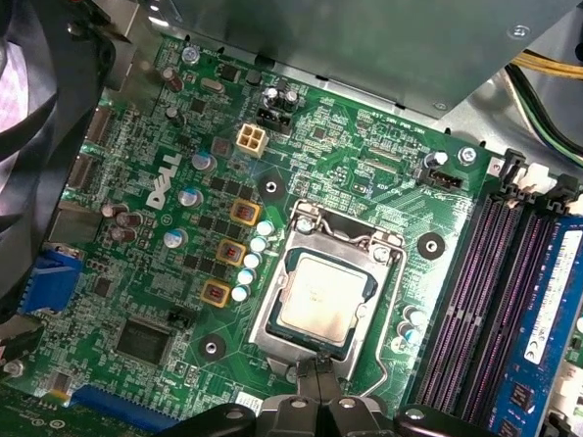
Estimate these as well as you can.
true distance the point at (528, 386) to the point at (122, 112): 20.4 cm
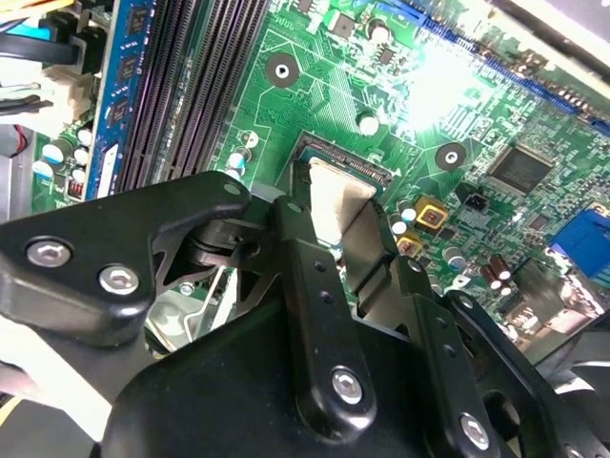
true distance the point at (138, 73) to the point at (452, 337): 13.0 cm
